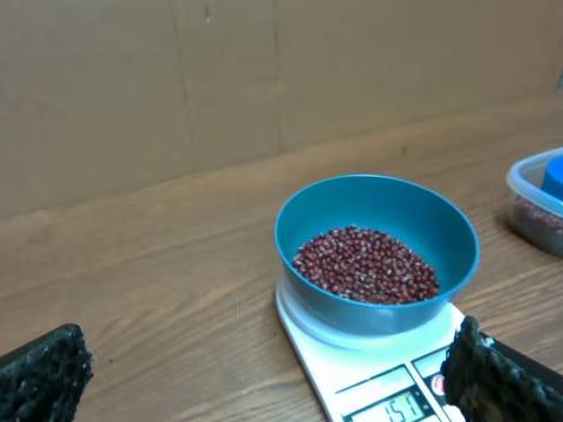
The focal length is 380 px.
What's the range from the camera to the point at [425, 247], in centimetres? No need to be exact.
38 centimetres
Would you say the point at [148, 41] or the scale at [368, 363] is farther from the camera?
the point at [148, 41]
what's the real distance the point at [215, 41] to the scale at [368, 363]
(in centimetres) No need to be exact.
45 centimetres
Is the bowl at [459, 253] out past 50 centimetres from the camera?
no
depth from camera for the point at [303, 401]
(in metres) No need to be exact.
0.31 metres
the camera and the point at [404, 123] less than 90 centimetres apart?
yes
